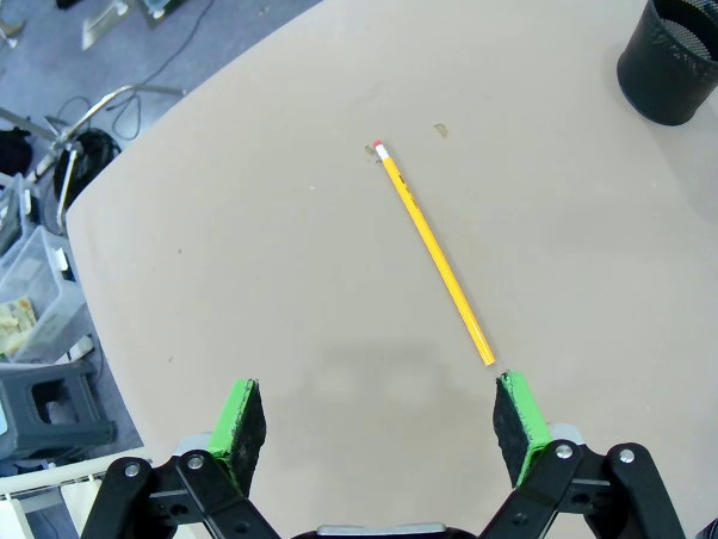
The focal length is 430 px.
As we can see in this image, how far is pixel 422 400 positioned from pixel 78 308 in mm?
1684

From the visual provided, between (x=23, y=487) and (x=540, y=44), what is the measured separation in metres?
1.180

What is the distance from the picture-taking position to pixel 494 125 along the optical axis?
1.018 feet

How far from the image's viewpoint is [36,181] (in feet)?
5.415

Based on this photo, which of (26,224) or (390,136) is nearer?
(390,136)

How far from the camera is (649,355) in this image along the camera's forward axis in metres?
0.260

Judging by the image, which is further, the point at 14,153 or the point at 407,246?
the point at 14,153

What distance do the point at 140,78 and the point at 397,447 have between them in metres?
1.841

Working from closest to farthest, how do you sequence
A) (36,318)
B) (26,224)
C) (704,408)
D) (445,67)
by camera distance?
1. (704,408)
2. (445,67)
3. (26,224)
4. (36,318)

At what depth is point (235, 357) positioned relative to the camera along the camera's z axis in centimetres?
33.6

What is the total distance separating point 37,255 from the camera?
147.6 centimetres

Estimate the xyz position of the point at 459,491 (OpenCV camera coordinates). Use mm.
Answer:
(73, 162, 281)

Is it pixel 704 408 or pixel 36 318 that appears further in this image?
pixel 36 318

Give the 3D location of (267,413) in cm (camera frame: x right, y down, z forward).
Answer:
(-7.2, 11.3, 32.4)

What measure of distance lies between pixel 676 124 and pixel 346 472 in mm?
383

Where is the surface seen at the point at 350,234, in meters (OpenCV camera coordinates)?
(-0.007, -0.027, 0.327)

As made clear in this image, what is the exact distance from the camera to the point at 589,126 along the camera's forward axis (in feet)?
0.957

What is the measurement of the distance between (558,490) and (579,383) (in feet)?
0.719

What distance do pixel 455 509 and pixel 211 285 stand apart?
0.263m

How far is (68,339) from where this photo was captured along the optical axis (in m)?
1.503

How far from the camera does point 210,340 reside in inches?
13.54

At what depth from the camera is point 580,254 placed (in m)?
0.283

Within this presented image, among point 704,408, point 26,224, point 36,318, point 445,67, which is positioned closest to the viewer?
point 704,408
